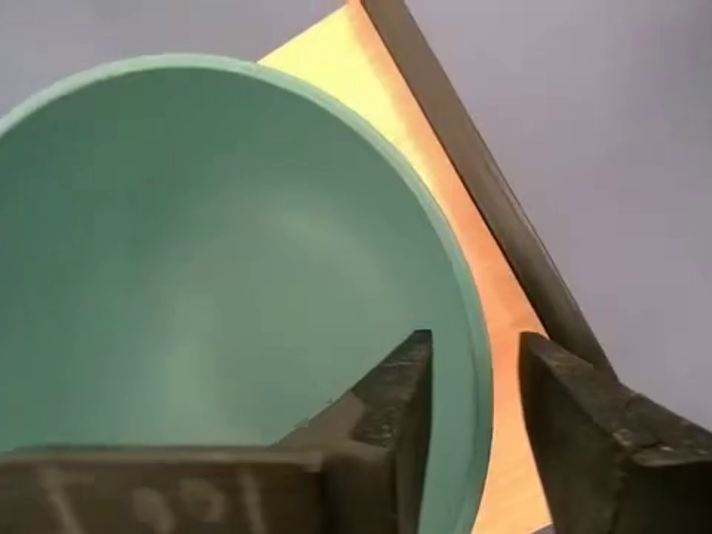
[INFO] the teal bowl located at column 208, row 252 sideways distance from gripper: 3.1 in left
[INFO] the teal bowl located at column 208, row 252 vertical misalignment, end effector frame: 0.3 in up
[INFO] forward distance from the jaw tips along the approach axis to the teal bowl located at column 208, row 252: 1.8 in
